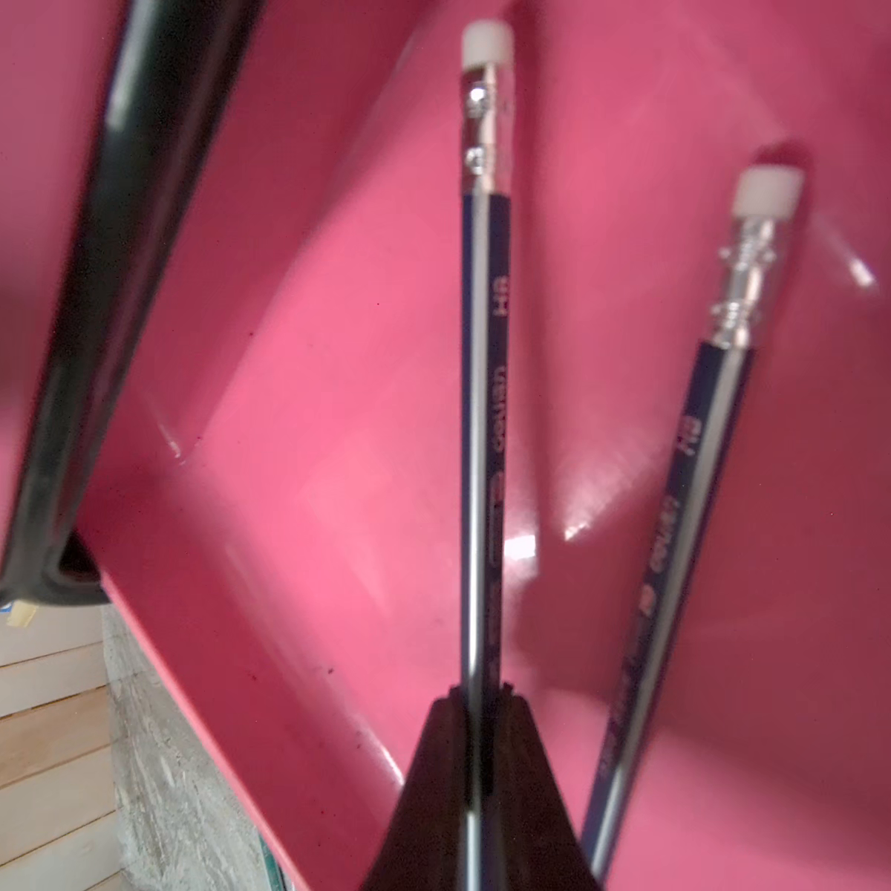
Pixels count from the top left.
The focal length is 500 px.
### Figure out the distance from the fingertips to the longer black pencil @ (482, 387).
2.4 inches

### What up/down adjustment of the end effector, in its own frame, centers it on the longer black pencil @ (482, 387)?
up by 2.4 inches

